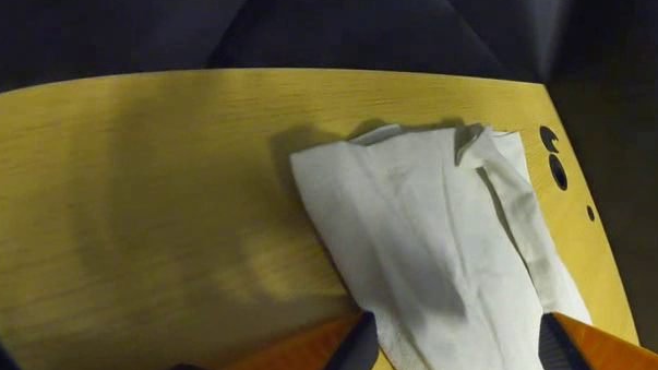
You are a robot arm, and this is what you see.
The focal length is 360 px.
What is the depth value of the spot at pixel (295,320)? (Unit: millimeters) About 137 mm
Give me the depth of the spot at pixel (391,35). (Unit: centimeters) About 45.1 cm
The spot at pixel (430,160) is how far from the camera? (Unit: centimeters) About 20.8 cm
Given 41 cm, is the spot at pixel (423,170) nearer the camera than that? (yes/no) Yes
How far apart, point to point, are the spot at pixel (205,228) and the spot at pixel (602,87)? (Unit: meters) About 0.525 m
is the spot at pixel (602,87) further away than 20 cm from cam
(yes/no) Yes
